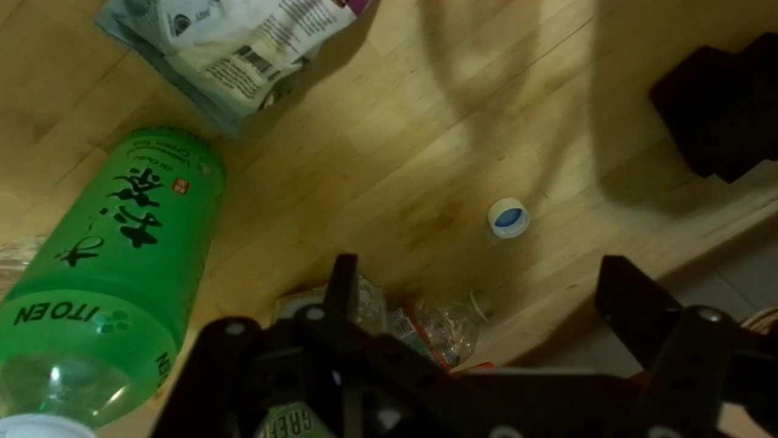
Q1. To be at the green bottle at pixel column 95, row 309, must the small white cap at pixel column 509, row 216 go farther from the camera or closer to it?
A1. Closer

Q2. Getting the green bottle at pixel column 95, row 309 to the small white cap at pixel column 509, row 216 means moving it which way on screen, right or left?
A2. Right

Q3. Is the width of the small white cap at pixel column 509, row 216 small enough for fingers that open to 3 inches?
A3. Yep

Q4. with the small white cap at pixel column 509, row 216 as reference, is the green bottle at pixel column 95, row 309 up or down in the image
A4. Down

